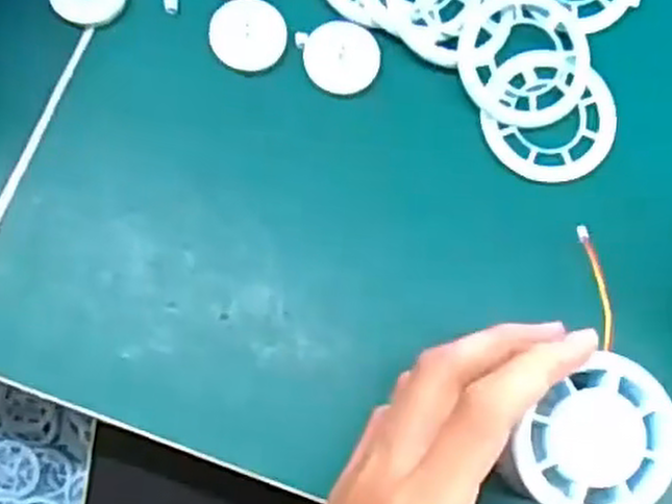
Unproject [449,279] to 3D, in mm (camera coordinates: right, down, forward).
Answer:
(49, 12, 350)

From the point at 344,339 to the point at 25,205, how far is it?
0.140 m

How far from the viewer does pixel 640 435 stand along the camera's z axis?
0.274 meters

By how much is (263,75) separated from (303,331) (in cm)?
11.0

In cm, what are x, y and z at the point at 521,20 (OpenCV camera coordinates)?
(8.0, -10.0, 35.8)

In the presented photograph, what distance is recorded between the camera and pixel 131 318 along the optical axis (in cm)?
33.2

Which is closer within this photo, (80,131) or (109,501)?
(80,131)

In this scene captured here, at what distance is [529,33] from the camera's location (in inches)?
14.07

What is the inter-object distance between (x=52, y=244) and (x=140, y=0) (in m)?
0.110

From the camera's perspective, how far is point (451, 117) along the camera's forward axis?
353mm

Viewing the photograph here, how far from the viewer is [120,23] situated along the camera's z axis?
35.9 centimetres

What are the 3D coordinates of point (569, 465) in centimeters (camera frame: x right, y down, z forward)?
(8.0, 7.3, 27.3)

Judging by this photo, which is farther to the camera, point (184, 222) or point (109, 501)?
point (109, 501)

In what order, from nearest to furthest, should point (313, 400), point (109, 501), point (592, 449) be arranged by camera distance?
point (592, 449) → point (313, 400) → point (109, 501)

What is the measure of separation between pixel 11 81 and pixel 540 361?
24.4cm

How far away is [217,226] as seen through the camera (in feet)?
1.139

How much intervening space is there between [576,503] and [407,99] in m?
0.179

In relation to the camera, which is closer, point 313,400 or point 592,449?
point 592,449

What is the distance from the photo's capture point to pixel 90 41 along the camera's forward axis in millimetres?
357

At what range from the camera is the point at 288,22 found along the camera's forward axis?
35.8cm

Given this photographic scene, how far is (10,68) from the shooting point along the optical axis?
0.354 m

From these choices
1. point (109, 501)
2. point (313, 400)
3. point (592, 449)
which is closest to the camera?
point (592, 449)

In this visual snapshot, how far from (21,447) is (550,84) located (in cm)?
68.3
